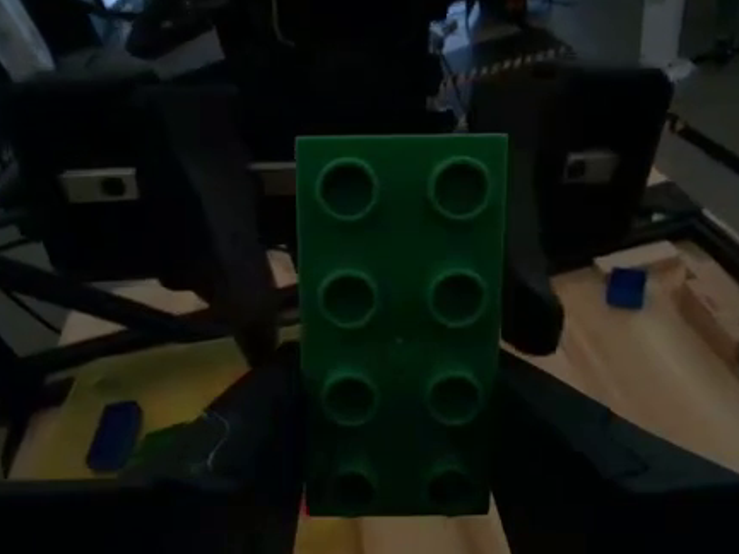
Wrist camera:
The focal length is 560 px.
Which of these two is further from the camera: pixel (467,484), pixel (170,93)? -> pixel (170,93)
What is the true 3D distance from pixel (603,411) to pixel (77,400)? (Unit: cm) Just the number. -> 55.8
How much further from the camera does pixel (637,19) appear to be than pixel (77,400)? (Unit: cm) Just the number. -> 256.6
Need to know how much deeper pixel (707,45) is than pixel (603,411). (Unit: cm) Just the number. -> 258.8
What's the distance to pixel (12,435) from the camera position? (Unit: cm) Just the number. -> 55.5
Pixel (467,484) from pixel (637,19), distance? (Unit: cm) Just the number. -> 363.5
